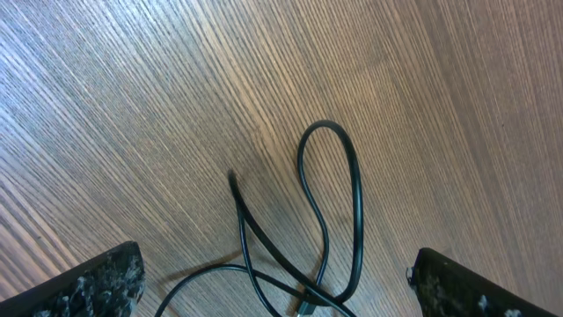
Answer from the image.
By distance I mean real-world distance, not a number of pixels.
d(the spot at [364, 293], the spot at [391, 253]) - 39 mm.
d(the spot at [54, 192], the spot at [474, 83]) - 279 mm.
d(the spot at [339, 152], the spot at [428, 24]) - 103 mm.
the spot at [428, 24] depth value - 187 mm.
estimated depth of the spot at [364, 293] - 223 mm.
